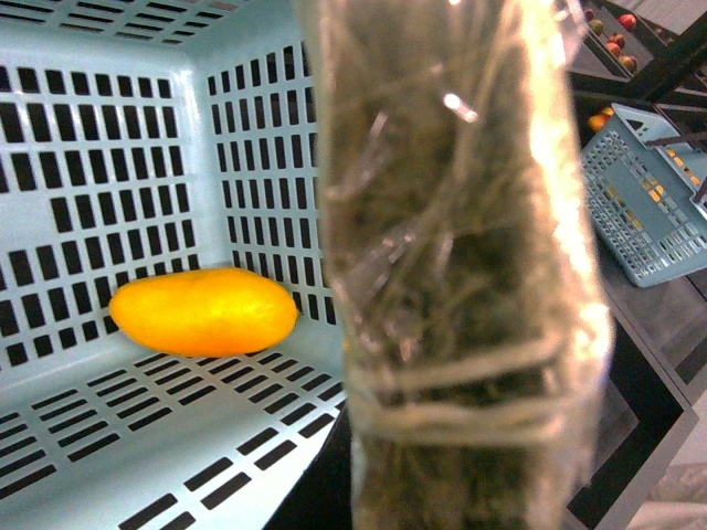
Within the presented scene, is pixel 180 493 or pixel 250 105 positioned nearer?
pixel 180 493

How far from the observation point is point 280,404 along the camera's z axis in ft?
0.83

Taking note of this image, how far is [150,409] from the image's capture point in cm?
25.3

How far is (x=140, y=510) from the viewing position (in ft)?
0.62

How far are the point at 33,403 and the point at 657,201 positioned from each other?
1.06 meters

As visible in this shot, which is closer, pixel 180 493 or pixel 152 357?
pixel 180 493

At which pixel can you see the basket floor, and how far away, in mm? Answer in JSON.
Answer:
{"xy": [98, 431], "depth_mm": 239}

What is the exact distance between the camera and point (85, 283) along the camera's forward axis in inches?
11.39

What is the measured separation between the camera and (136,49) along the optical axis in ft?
0.93

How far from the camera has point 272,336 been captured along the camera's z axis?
0.996 ft

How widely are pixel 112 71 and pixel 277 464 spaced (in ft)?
0.85

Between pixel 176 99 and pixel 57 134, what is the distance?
0.265ft

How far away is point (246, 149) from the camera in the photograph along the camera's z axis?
0.31 meters

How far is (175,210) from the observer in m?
0.32

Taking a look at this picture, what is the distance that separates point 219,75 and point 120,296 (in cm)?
16.3

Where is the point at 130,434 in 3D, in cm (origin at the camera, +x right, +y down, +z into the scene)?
(-12.0, 8.8, 23.5)

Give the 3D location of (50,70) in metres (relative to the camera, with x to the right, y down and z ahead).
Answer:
(-0.177, -0.118, 0.255)
